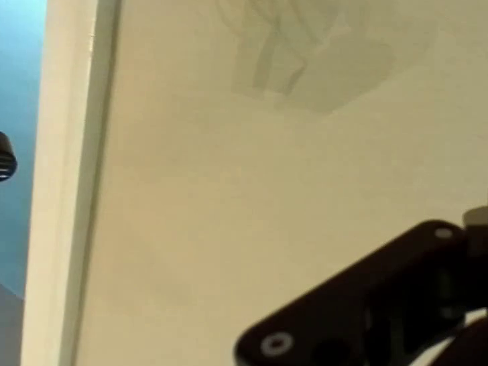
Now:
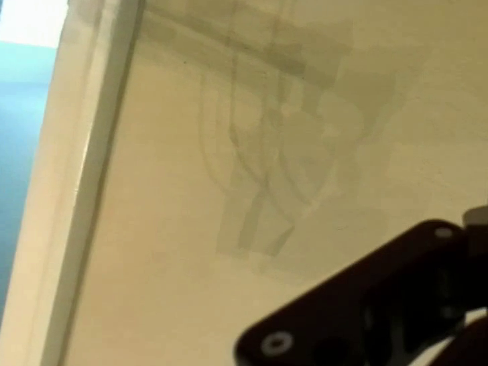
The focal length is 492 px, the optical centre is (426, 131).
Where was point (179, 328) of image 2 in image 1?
[202, 165]
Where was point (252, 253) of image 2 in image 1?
[267, 92]
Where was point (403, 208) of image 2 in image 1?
[410, 42]
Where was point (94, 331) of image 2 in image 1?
[122, 171]
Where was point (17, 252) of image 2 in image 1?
[41, 101]
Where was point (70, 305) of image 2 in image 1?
[97, 149]
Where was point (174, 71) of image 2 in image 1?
out of view
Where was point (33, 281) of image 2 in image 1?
[60, 126]
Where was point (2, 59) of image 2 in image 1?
out of view
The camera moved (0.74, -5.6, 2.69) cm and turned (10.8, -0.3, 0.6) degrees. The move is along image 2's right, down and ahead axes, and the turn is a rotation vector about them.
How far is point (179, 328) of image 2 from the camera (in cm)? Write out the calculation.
In image 1: (202, 165)
Lens distortion: small
With the camera's turn undone = (202, 165) rotated by (-10.8, 0.3, -0.6) degrees = (199, 263)
Parallax in y = 263 - 328 = -65 px
Pixels from centre = 263 - 131 = 132 px
Depth = (focal length * move down - pixels from centre * move ahead) / parallax = (492 * (-5.6) - 132 * 2.69) / (-65) = (-2755.2 - 355.08) / (-65) = -3110.28 / (-65) = 47.9 cm
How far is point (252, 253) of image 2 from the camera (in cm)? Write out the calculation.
In image 1: (267, 92)
Lens distortion: small
With the camera's turn undone = (267, 92) rotated by (-10.8, 0.3, -0.6) degrees = (269, 187)
Parallax in y = 187 - 253 = -66 px
Pixels from centre = 187 - 131 = 56 px
Depth = (focal length * move down - pixels from centre * move ahead) / parallax = (492 * (-5.6) - 56 * 2.69) / (-66) = (-2755.2 - 150.64) / (-66) = -2905.84 / (-66) = 44.0 cm
